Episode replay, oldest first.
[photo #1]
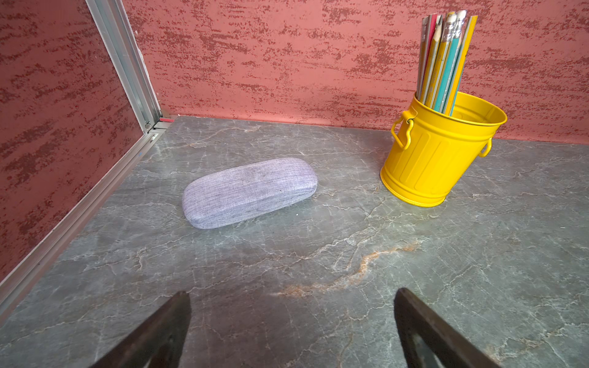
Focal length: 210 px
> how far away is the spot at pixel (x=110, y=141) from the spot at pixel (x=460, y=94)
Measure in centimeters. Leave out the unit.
53.4
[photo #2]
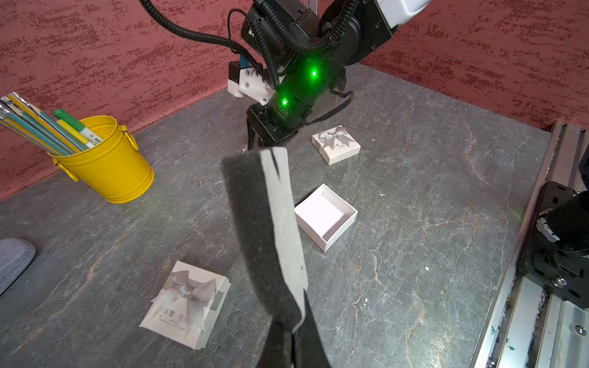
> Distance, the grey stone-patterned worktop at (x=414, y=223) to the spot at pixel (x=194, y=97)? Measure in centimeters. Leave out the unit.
61.4
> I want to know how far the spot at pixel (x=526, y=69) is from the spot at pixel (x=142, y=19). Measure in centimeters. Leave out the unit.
83.5
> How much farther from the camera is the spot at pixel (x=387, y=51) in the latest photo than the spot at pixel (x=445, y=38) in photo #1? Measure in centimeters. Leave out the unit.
44.0
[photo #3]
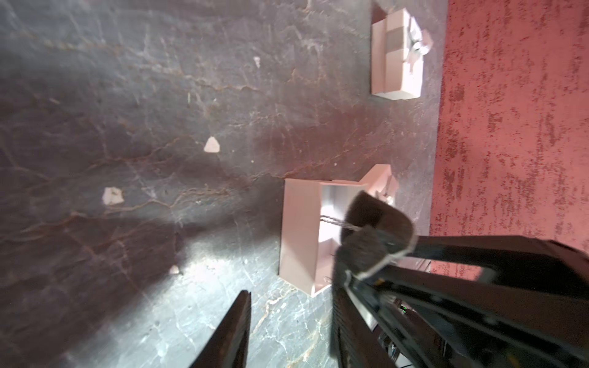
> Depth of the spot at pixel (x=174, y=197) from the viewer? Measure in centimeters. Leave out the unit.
10.3
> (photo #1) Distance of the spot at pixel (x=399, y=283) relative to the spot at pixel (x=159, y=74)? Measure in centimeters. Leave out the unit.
49.2
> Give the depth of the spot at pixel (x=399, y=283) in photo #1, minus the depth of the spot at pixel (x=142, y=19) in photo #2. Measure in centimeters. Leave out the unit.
-22.6
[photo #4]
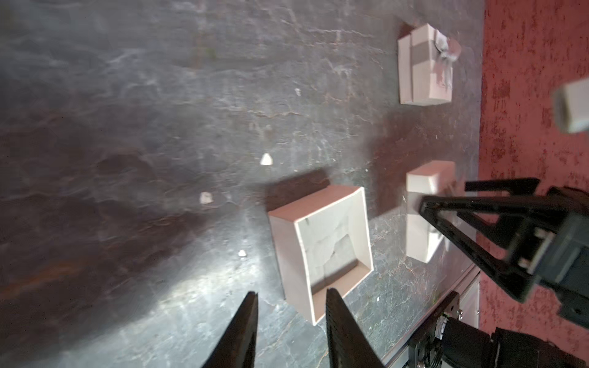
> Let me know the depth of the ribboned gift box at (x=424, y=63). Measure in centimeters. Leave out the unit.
23.6
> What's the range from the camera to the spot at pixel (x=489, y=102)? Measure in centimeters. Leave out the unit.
51.8
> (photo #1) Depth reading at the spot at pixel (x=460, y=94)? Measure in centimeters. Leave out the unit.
26.3
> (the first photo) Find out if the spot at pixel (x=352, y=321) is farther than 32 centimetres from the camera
nope
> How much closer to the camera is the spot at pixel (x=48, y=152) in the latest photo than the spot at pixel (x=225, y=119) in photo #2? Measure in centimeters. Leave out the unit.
43.7
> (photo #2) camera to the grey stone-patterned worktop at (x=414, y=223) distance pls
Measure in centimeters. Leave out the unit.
33.9
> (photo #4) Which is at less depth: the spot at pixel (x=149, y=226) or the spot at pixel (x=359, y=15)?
spot at pixel (x=149, y=226)
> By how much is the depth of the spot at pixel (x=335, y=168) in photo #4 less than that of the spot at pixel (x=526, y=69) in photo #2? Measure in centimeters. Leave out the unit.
25.9
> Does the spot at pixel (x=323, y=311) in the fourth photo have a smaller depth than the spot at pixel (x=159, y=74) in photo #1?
yep
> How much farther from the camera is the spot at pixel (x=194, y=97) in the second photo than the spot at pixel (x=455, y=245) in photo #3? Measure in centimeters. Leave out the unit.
49.0
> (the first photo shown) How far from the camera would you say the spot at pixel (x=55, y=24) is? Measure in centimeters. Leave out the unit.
26.1
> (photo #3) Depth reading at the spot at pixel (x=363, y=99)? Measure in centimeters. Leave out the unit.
23.7
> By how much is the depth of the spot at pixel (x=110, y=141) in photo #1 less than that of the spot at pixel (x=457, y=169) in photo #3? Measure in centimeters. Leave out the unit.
19.0
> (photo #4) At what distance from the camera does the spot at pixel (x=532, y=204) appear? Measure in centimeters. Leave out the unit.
12.8
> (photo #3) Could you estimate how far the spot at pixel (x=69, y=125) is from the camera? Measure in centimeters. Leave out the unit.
7.6
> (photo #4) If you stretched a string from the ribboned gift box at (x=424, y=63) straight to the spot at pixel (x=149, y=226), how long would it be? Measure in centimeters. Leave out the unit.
29.9
